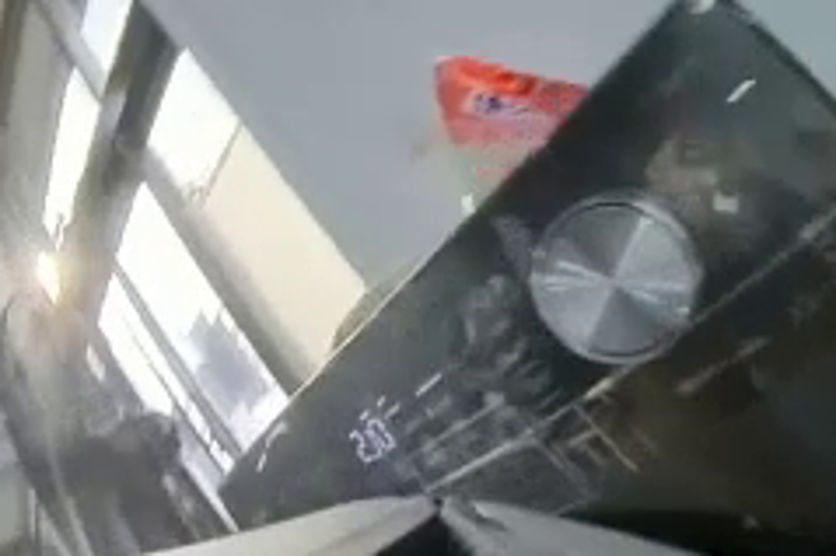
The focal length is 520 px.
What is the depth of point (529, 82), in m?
0.633
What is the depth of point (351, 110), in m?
1.199
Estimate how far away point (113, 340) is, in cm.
304.0
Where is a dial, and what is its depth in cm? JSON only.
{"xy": [613, 278], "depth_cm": 19.9}
